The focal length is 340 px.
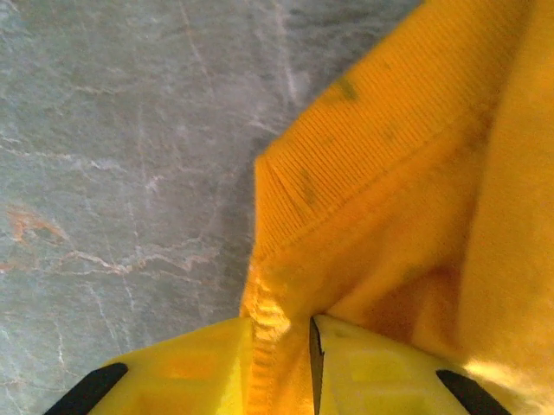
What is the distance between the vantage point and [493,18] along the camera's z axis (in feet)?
0.200

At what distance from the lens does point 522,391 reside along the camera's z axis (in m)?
0.077

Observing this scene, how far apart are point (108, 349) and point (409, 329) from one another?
9.9 cm

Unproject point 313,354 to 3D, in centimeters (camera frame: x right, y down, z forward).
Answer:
(1.0, 3.6, 8.3)

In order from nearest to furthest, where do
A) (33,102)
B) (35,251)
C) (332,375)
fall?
1. (332,375)
2. (33,102)
3. (35,251)

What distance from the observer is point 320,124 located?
7.1 centimetres

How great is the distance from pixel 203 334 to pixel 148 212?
0.115ft

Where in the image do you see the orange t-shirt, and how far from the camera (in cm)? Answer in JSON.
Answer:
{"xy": [407, 172], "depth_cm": 7.1}

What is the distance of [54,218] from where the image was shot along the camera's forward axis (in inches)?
3.87

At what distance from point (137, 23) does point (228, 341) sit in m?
0.072

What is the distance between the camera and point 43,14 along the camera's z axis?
75 millimetres

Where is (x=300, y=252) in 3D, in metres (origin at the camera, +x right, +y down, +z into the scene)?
(0.007, 0.010, 0.080)

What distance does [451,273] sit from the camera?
0.254ft

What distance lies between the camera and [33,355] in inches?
5.02

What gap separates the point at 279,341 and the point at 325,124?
0.058 metres

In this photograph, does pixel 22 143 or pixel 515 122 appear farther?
pixel 22 143

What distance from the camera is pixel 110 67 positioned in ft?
0.253
